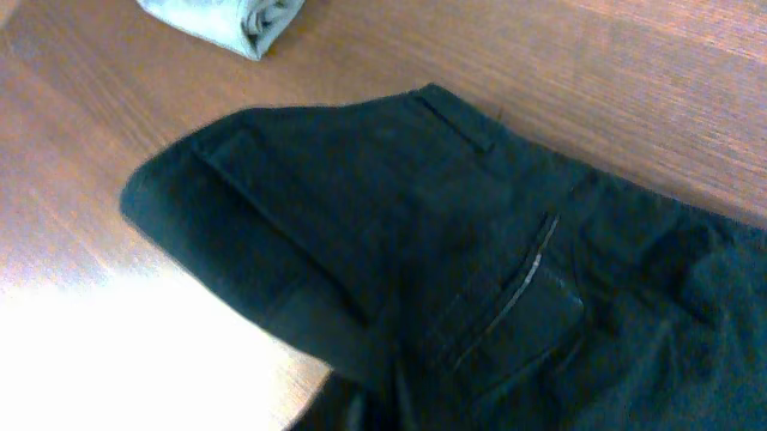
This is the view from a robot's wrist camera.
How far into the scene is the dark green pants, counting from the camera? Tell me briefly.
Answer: It's about 0.276 metres away.
